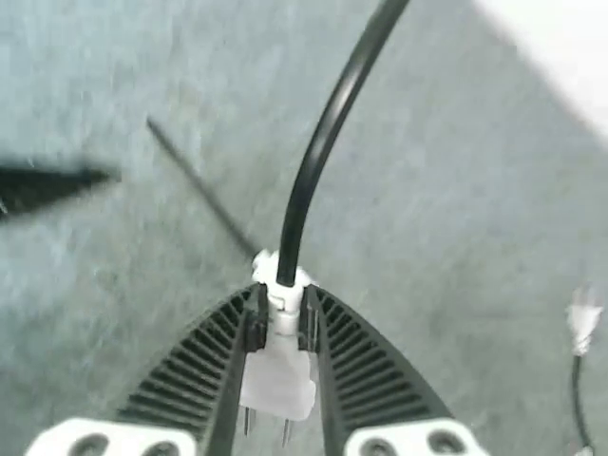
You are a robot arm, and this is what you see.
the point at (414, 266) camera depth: 344 millimetres
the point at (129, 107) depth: 326 millimetres
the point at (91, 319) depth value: 293 millimetres
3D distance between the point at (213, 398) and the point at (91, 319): 248 millimetres
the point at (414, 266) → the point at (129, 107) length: 253 millimetres
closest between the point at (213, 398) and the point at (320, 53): The point at (213, 398)
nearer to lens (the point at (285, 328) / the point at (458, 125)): The point at (285, 328)
